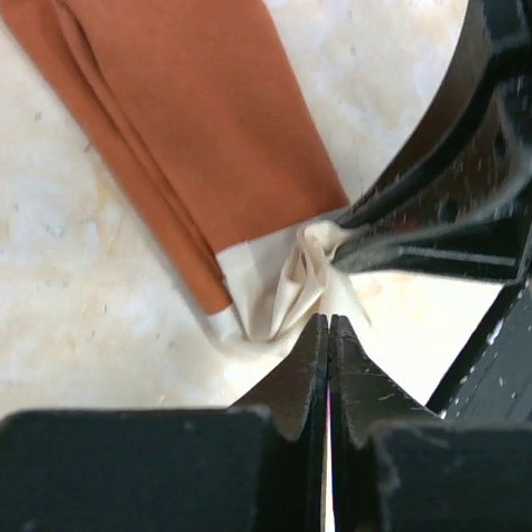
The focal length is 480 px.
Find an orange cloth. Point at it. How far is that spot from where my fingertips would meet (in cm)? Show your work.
Where the fingertips would meet: pixel (329, 328), depth ≈ 14.9 cm
Orange cloth: pixel (166, 71), depth ≈ 18.3 cm
Ahead = object depth - fingertip depth = 18.3 - 14.9 = 3.4 cm
Right of the fingertips ≈ -6.2 cm
Down from the fingertips ≈ -9.4 cm
Total distance = √(ahead² + right² + down²) = √(3.4² + (-6.2)² + (-9.4)²) = 11.8 cm
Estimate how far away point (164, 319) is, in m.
0.18
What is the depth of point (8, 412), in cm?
16.1
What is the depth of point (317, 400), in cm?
8.4
